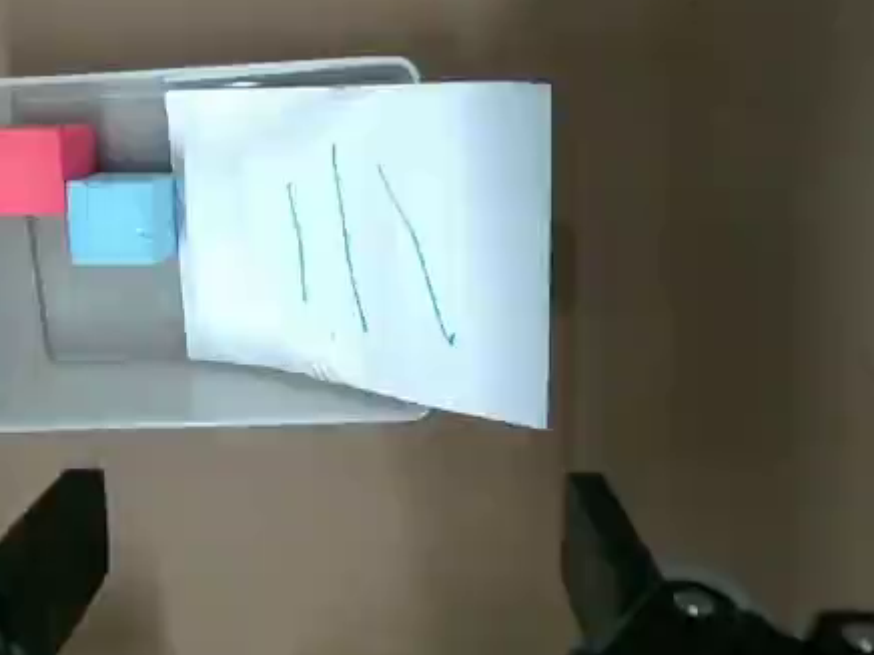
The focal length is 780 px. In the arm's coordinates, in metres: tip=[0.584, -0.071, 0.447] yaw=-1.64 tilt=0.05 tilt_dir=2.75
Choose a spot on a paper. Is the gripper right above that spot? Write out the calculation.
Paper: at (335, 243)
Going straight down, the gripper lands at: (385, 214)
Error right in the image ≈ -0.035 m
Error up in the image ≈ -0.025 m
Image right, in the arm's axes = (cos(yaw), sin(yaw)) = (cos(-1.64), sin(-1.64)) = (-0.069, -0.998)
Image up, in the arm's axes = (-sin(yaw), cos(yaw)) = (0.998, -0.069)
Move = error right × image right + error up × image up = -0.035 × (-0.069, -0.998) + (-0.025) × (0.998, -0.069) = (-0.023, 0.037) m
New position = tip + move = (0.584, -0.071) + (-0.023, 0.037) = (0.561, -0.034) m
Distance to move = √((-0.023)² + 0.037²) = 0.044 m
Lined up (within 0.02 m)? 0.044 ≥ 0.02, so no
